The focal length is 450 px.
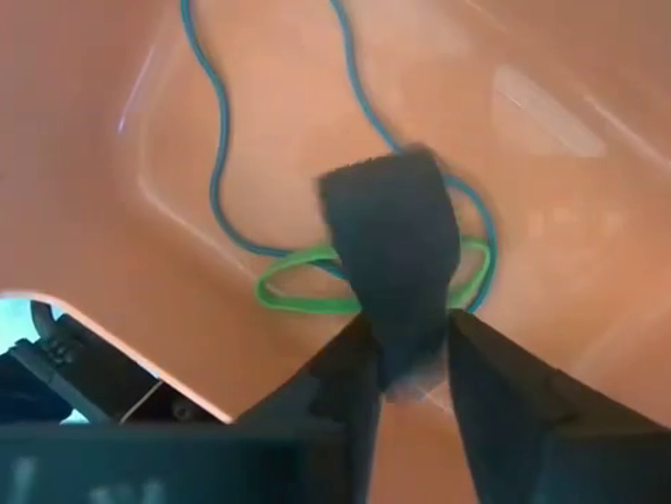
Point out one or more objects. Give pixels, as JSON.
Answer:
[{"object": "blue band", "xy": [221, 151]}, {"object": "green band", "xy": [291, 291]}, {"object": "wide black band", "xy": [386, 240]}]

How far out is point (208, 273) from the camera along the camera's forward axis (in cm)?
14.9

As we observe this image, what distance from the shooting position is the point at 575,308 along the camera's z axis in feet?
0.457

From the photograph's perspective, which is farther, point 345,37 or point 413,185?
point 345,37

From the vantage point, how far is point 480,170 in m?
0.134

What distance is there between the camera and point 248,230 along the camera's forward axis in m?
0.156

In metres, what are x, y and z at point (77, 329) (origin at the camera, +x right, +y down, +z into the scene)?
(-0.086, 0.026, 0.160)

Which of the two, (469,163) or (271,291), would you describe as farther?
(271,291)

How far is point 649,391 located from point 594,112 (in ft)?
0.257

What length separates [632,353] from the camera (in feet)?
0.423

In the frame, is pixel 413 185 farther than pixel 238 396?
No

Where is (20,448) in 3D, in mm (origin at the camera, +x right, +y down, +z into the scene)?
(-24, 15, 36)

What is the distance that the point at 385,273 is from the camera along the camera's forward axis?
0.291 feet

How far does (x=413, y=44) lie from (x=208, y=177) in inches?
2.98

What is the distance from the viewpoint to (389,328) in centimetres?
9.1

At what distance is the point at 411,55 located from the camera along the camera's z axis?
0.419 feet

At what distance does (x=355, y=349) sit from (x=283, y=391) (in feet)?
0.058
